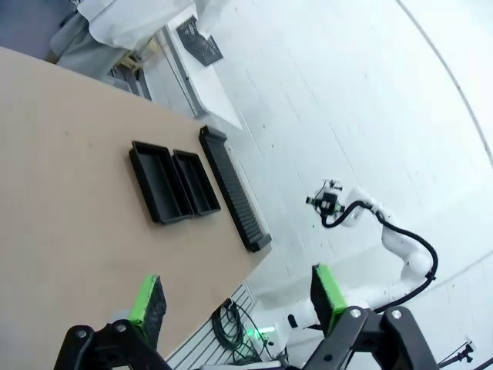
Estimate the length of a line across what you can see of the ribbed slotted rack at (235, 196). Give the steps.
Real size ~ 47.3 cm
Edge pixels: (206, 126), (260, 249)
Size in the image = sqrt((260 - 206)**2 + (249 - 126)**2) = 134 px
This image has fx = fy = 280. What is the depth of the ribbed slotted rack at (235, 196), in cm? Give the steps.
Depth = focal length * real size / size in the image = 280 * 47.3 / 134 = 98.8 cm
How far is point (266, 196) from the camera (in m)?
2.166
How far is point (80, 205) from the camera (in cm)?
39.5
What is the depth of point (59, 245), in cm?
32.6
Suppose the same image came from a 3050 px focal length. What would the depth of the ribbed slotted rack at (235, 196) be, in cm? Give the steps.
Depth = focal length * real size / size in the image = 3050 * 47.3 / 134 = 1076.6 cm
